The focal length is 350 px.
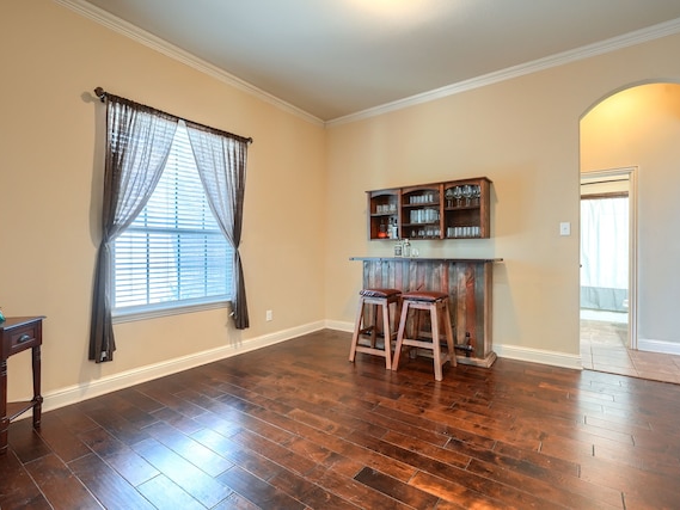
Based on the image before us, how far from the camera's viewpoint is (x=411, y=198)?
3808mm

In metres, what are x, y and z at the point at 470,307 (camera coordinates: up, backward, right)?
(-0.49, -3.15, 1.21)

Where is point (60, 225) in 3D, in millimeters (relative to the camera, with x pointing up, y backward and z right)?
(202, -2403, -1885)

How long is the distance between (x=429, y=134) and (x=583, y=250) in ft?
14.5

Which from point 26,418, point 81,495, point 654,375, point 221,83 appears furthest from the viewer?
point 221,83

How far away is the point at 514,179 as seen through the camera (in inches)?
129

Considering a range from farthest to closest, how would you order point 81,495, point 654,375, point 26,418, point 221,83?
1. point 221,83
2. point 654,375
3. point 26,418
4. point 81,495

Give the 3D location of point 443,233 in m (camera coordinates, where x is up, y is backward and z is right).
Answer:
(0.22, -3.46, 1.06)

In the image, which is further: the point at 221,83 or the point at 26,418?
the point at 221,83

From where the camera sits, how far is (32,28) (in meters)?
2.29

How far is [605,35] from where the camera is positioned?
2.71 metres

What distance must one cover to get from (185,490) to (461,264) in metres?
2.64

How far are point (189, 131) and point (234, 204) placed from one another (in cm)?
74

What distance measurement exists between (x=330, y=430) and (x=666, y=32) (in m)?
3.81

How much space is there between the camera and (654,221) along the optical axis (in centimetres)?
350

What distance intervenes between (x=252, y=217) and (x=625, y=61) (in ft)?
11.8

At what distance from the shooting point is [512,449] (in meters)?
1.77

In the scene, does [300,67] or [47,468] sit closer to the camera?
[47,468]

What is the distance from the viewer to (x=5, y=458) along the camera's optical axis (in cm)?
181

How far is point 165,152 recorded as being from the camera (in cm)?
286

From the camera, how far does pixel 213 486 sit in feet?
5.12

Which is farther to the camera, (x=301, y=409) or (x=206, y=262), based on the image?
(x=206, y=262)

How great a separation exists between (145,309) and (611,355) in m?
4.36
